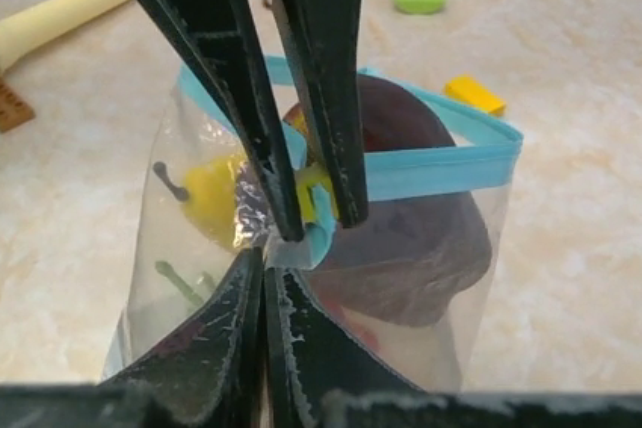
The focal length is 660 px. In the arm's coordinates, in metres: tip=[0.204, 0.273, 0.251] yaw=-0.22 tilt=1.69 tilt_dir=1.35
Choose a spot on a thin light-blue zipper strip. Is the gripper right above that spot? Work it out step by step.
Thin light-blue zipper strip: pixel (431, 168)
Spot straight below the gripper: (265, 262)
Offset right in the image ≈ 0.039 m
Offset up in the image ≈ 0.022 m
Image right, in the arm's axes = (cos(yaw), sin(yaw)) = (cos(-0.22), sin(-0.22)) = (0.976, -0.218)
Image up, in the arm's axes = (-sin(yaw), cos(yaw)) = (0.218, 0.976)
Move = offset right × image right + offset up × image up = 0.039 × (0.976, -0.218) + 0.022 × (0.218, 0.976) = (0.043, 0.013) m
Goal = tip + move = (0.204, 0.273) + (0.043, 0.013) = (0.247, 0.286) m
Length of the move = √(0.043² + 0.013²) = 0.045 m
Lined up (within 0.02 m)? 0.045 ≥ 0.02, so no
